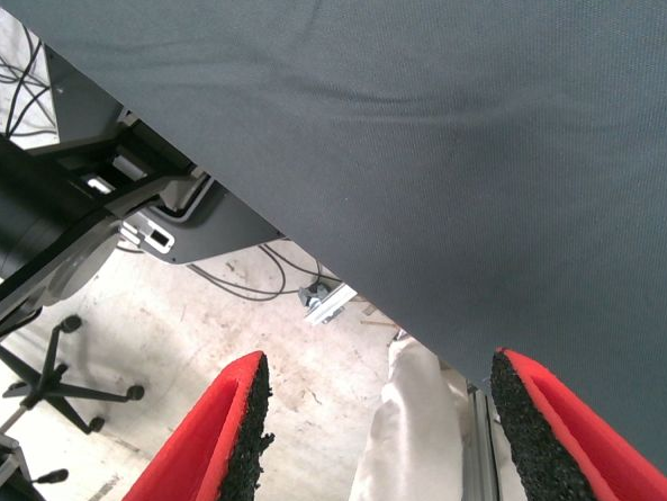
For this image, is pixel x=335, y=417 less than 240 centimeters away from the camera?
Yes.
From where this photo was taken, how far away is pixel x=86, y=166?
~67.1 centimeters.
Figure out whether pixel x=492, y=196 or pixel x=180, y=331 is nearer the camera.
Pixel x=492, y=196.
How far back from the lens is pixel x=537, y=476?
~7.3 centimeters.
